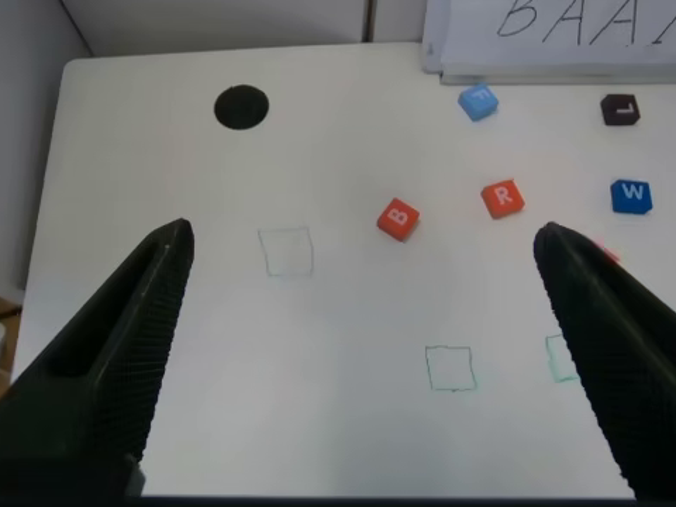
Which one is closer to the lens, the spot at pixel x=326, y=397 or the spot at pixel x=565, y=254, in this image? spot at pixel x=565, y=254
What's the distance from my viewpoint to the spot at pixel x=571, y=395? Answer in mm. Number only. 393
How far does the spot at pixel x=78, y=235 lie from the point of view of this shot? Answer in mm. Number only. 430
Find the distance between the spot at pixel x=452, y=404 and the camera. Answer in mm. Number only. 387
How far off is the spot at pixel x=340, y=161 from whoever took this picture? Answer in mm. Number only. 467
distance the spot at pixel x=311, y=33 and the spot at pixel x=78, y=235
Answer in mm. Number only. 336
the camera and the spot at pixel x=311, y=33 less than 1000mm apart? yes
